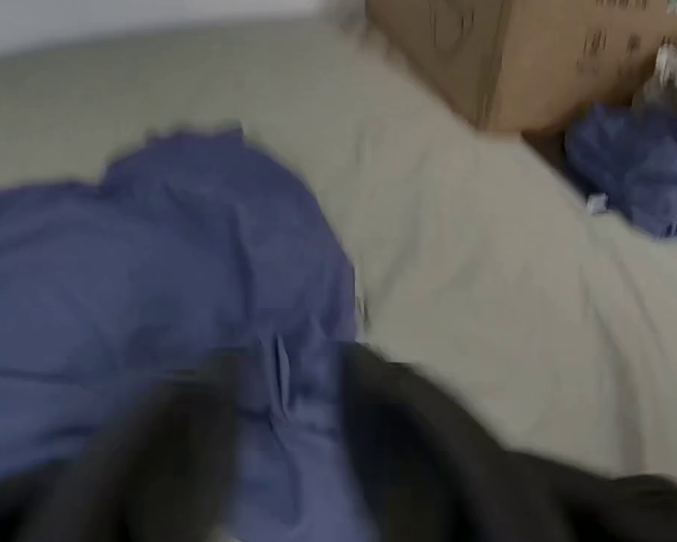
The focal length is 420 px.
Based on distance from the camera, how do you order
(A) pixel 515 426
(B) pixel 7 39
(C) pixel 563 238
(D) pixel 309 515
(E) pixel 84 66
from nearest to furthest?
(D) pixel 309 515, (A) pixel 515 426, (C) pixel 563 238, (E) pixel 84 66, (B) pixel 7 39

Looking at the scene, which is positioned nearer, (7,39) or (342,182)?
(342,182)

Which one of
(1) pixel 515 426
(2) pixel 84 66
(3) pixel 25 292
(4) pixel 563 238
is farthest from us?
(2) pixel 84 66

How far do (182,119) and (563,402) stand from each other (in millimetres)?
526

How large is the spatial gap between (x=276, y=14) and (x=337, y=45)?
284 millimetres

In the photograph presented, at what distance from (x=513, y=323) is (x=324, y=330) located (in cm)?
15.3

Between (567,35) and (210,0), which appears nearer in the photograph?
(567,35)

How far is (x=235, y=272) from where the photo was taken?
0.340m

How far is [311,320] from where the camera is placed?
301 millimetres

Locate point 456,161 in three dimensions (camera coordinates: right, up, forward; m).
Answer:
(0.140, 0.123, 0.473)

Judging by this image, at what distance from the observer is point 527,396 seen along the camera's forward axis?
0.286 m

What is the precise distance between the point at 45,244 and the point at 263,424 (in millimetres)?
268

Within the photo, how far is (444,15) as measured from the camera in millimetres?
536

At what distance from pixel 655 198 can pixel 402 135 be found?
316 mm

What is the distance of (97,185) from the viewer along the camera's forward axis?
40.4 cm

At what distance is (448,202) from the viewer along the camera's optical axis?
1.385 ft

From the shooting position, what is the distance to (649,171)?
39.3 centimetres

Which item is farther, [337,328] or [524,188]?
[524,188]

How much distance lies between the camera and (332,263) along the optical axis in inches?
13.20

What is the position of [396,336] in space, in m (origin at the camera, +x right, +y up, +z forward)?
(0.043, -0.050, 0.318)

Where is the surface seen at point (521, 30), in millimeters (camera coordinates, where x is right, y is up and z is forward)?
(223, 265, 409)

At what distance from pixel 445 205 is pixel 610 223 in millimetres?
193

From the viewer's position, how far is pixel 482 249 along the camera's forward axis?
380 mm
